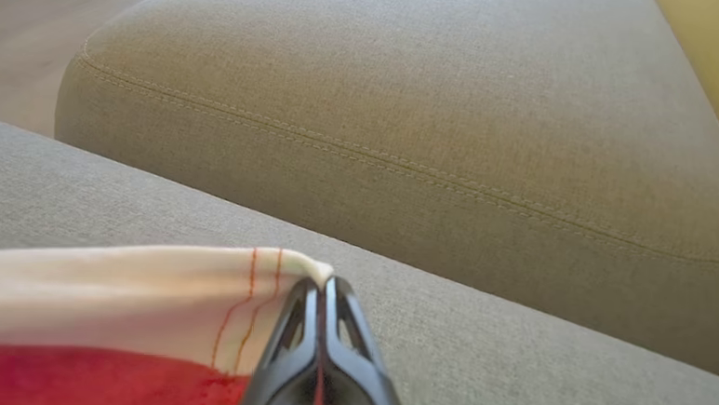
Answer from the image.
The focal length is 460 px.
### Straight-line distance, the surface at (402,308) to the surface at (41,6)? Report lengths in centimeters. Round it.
154 centimeters

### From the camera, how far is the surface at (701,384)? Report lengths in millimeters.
161 millimeters

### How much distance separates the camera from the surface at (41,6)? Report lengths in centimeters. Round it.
125 centimeters

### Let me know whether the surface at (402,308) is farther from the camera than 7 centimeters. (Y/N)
Y

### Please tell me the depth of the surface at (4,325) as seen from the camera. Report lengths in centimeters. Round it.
12 centimeters

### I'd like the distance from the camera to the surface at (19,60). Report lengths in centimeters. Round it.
102 centimeters

